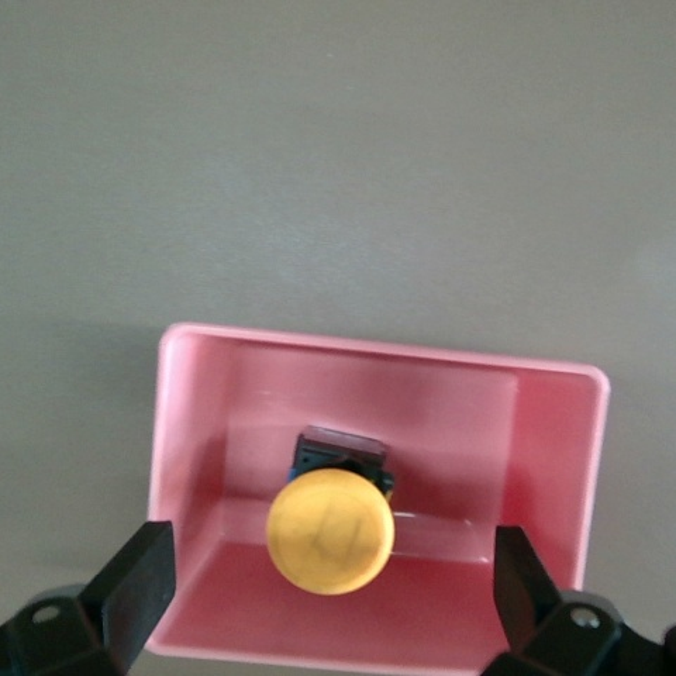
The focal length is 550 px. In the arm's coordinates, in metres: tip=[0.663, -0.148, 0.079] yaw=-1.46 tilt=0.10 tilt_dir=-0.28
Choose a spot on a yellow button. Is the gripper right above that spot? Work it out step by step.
Yellow button: pixel (331, 530)
Where the gripper would land: (339, 538)
Offset right in the picture: about -0.003 m
Offset up in the picture: about 0.003 m
Picture right, in the arm's axes = (cos(yaw), sin(yaw)) = (cos(-1.46), sin(-1.46)) = (0.111, -0.994)
Picture up, in the arm's axes = (-sin(yaw), cos(yaw)) = (0.994, 0.111)
Move = offset right * picture right + offset up * picture up = -0.003 * (0.111, -0.994) + 0.003 * (0.994, 0.111) = (0.003, 0.003) m
New position = tip + move = (0.663, -0.148) + (0.003, 0.003) = (0.666, -0.145) m
Distance to move = sqrt(0.003^2 + 0.003^2) = 0.004 m
Lined up (within 0.02 m)? 0.004 < 0.02, so yes
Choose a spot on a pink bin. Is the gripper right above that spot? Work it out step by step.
Pink bin: pixel (373, 347)
Where the gripper would land: (339, 538)
Offset right in the picture: about 0.011 m
Offset up in the picture: about 0.057 m
Picture right, in the arm's axes = (cos(yaw), sin(yaw)) = (cos(-1.46), sin(-1.46)) = (0.111, -0.994)
Picture up, in the arm's axes = (-sin(yaw), cos(yaw)) = (0.994, 0.111)
Move = offset right * picture right + offset up * picture up = 0.011 * (0.111, -0.994) + 0.057 * (0.994, 0.111) = (0.058, -0.005) m
New position = tip + move = (0.663, -0.148) + (0.058, -0.005) = (0.721, -0.153) m
Distance to move = sqrt(0.058^2 + (-0.005)^2) = 0.058 m
Lined up (within 0.02 m)? 0.058 >= 0.02, so no
